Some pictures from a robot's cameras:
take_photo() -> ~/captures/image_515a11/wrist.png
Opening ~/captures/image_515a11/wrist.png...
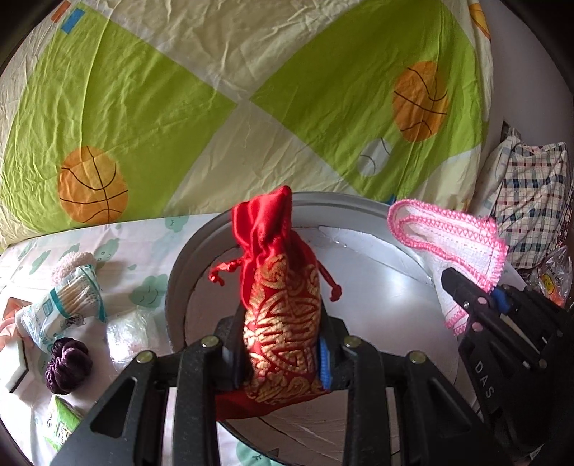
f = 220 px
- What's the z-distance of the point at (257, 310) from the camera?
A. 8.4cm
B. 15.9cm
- A
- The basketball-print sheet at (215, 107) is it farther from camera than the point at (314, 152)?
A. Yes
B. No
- B
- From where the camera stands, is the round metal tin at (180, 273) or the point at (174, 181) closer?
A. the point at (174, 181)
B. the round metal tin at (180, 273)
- B
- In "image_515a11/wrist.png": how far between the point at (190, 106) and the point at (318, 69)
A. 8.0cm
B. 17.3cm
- B
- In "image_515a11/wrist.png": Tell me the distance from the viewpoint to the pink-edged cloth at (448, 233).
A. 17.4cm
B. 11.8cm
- B
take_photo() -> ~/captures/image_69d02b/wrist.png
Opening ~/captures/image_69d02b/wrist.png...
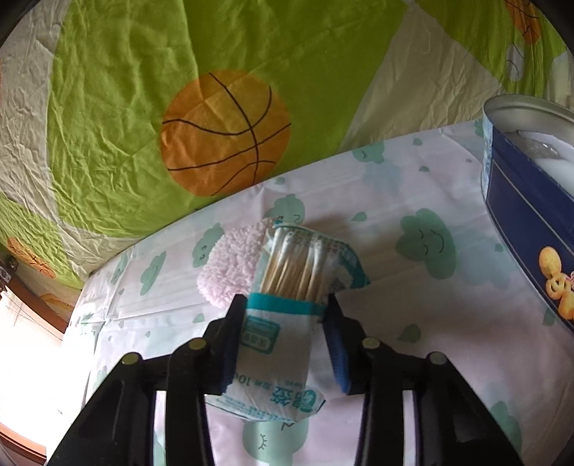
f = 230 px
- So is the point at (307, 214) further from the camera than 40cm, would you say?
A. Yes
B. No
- B
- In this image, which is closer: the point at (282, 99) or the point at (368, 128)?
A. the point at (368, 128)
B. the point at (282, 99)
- B
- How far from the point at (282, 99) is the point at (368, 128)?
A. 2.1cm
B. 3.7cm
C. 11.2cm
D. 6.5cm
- C
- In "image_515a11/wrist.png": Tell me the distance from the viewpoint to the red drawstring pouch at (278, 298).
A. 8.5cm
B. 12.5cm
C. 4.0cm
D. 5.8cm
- A
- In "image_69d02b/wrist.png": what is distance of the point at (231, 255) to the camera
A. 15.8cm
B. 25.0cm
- A
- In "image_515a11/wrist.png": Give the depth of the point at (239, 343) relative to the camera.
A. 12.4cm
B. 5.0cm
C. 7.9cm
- C
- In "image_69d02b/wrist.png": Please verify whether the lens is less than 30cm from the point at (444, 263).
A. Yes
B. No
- A
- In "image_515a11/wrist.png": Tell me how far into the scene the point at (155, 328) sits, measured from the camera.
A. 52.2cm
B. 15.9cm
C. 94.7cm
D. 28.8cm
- B
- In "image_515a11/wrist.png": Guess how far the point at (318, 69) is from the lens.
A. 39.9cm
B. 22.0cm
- B
